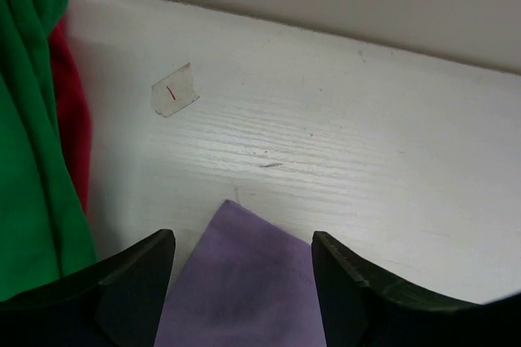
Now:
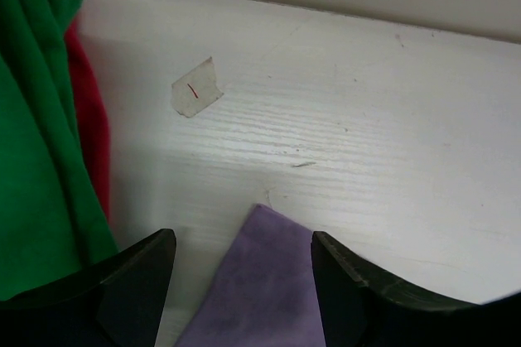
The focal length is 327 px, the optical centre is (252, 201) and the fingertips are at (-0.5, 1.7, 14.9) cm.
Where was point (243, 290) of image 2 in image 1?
[210, 281]
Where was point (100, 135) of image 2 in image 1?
[81, 129]
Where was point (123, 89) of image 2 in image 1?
[105, 88]
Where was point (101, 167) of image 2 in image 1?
[81, 160]
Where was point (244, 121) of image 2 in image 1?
[218, 123]
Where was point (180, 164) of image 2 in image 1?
[155, 160]
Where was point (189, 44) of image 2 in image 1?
[169, 49]
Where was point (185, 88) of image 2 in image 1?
[164, 90]
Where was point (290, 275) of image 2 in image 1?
[254, 267]
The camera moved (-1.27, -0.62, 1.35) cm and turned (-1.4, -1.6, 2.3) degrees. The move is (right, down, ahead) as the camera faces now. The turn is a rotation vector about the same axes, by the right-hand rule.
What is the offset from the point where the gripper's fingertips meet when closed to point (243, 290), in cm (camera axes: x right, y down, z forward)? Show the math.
In image 1: (210, 281)
Lens distortion: small
Corrected for the turn = (210, 281) rotated by (1.4, 1.6, -2.3) degrees = (223, 274)
Shift in x = 223 − 243 = -20 px
Pixels from centre = 223 − 252 = -29 px
Depth = (focal length × move right − pixels from centre × move ahead) ÷ shift = (327 × (-1.27) − (-29) × 1.35) ÷ (-20) = (-415.29 − (-39.15)) ÷ (-20) = -376.14 ÷ (-20) = 18.8 cm
Right of the camera = (x − centre x) × depth ÷ focal length = (243 − 252) × 18.8 ÷ 327 = -0.5 cm
Down from the camera = (y − centre y) × depth ÷ focal length = (290 − 201) × 18.8 ÷ 327 = 5.1 cm
From the fingertips = (right, down, depth) − fingertips = (-0.5, 5.1, 18.8) − (-0.5, 1.7, 14.9) = (0.0, 3.4, 3.9) cm
Between the fingers? no
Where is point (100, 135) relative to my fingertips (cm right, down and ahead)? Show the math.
In image 1: (81, 129)
Lens distortion: small
Corrected for the turn = (81, 129) rotated by (1.4, 1.6, -2.3) degrees = (89, 128)
Shift in x = 89 − 100 = -11 px
Pixels from centre = 89 − 252 = -163 px
Depth = (focal length × move right − pixels from centre × move ahead) ÷ shift = (327 × (-1.27) − (-163) × 1.35) ÷ (-11) = (-415.29 − (-220.05)) ÷ (-11) = -195.24 ÷ (-11) = 17.7 cm
Right of the camera = (x − centre x) × depth ÷ focal length = (100 − 252) × 17.7 ÷ 327 = -8.2 cm
Down from the camera = (y − centre y) × depth ÷ focal length = (135 − 201) × 17.7 ÷ 327 = -3.6 cm
From the fingertips = (right, down, depth) − fingertips = (-8.2, -3.6, 17.7) − (-0.5, 1.7, 14.9) = (-7.7, -5.3, 2.8) cm
Between the fingers? no
